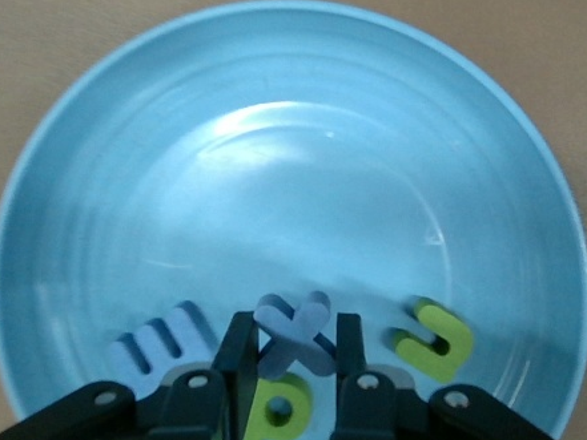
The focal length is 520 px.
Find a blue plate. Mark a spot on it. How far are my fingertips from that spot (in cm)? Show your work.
Where the fingertips would meet: at (295, 362), depth ≈ 16.4 cm
Blue plate: at (292, 149), depth ≈ 18.6 cm
Forward = object depth - fingertip depth = 18.6 - 16.4 = 2.2 cm
Right of the fingertips ≈ -0.2 cm
Down from the fingertips ≈ -6.9 cm
Distance = √(forward² + right² + down²) = √(2.2² + (-0.2)² + (-6.9)²) = 7.2 cm
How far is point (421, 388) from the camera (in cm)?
18.8
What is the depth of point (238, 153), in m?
0.187
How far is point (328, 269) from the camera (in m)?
0.188
